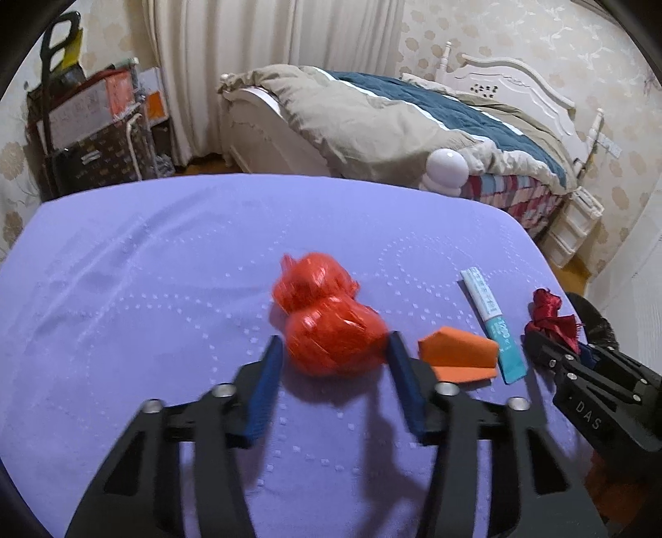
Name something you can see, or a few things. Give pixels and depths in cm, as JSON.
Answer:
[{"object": "purple worktop", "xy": [145, 290], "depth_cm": 14.9}]

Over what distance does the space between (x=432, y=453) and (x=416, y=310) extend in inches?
3.79

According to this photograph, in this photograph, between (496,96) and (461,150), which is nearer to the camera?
(461,150)

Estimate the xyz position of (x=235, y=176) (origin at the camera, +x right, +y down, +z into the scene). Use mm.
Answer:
(-114, -117, 260)

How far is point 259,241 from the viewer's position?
0.195 metres

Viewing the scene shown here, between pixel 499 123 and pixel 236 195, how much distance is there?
1549mm

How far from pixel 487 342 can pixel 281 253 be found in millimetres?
157

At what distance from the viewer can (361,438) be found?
4.40 inches

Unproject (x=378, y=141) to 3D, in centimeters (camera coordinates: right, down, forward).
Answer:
(7.1, -21.7, 35.6)

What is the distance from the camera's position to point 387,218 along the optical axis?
9.26 inches

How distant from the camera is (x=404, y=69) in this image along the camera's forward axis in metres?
1.807

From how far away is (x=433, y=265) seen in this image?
0.200m

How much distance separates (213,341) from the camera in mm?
136

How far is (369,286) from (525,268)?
183 mm

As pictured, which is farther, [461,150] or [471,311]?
[461,150]

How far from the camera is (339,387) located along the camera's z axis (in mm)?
130

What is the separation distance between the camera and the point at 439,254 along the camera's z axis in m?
0.210

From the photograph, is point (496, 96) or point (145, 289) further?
point (496, 96)
